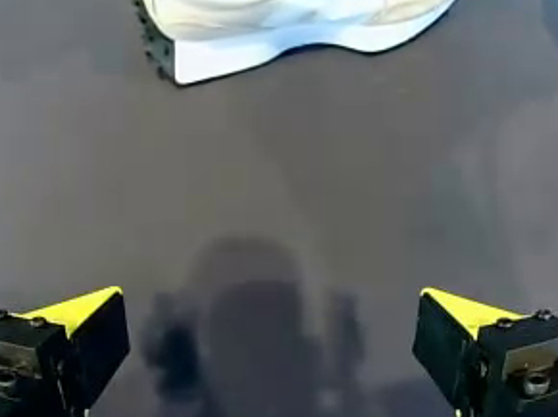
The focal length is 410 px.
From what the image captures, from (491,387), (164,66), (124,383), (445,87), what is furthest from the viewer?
(445,87)

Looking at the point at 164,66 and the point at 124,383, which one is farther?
the point at 164,66

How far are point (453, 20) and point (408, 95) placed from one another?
0.346 ft

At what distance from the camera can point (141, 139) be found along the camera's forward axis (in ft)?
0.914

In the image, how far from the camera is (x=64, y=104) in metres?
0.282

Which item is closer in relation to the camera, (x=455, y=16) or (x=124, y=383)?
(x=124, y=383)

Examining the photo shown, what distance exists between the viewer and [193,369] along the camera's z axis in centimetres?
24.2

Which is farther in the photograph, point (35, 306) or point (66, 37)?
point (66, 37)

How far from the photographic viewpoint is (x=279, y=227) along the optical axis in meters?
0.269

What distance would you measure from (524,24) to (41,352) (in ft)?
1.477

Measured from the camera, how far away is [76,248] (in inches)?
10.08

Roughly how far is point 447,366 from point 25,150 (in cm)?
30.9

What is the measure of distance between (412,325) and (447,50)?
0.752ft

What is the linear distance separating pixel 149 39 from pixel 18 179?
0.148m

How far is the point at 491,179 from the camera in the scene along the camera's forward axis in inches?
11.23

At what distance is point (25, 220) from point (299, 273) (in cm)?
19.9

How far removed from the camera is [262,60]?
0.290m

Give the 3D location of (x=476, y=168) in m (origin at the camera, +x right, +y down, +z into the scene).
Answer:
(0.152, -0.027, 0.287)

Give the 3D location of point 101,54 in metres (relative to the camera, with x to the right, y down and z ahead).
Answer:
(-0.148, -0.122, 0.295)

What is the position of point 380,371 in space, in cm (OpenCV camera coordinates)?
(6.5, 10.9, 24.8)

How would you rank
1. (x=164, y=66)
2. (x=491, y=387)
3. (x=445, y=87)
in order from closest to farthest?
1. (x=491, y=387)
2. (x=164, y=66)
3. (x=445, y=87)

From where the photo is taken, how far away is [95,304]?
3.92 inches

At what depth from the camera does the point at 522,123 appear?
0.300 m
